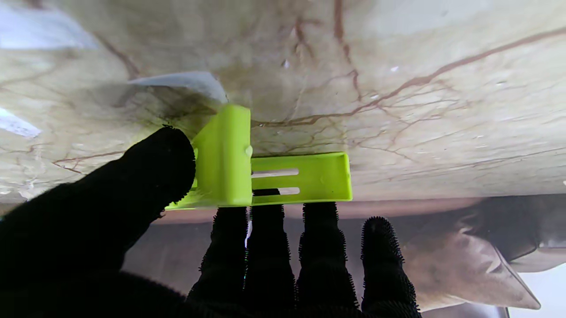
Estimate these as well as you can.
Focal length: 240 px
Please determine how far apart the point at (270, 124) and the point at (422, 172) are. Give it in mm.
162 mm
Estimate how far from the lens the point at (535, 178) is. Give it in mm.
238 mm
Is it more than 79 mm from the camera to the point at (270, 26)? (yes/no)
no
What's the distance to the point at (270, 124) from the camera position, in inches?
3.8 in
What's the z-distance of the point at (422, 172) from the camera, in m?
0.200 m
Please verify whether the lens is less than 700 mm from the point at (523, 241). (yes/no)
yes
